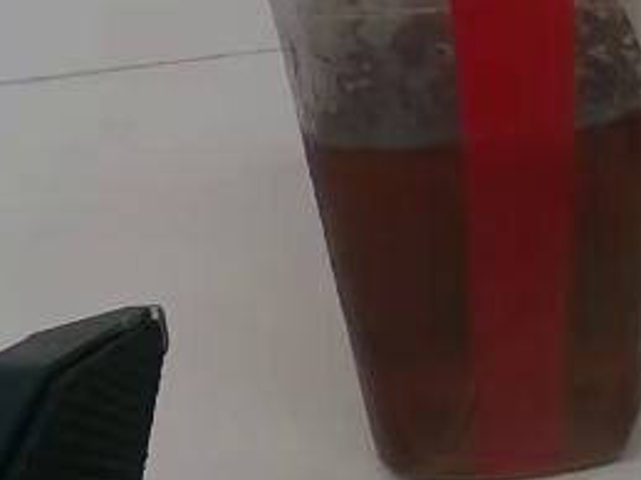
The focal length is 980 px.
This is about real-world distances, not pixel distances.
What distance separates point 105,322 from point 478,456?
76 mm
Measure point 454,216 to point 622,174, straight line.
23 mm
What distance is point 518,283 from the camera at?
132 mm
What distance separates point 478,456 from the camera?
149 mm
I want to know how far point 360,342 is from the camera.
146 mm
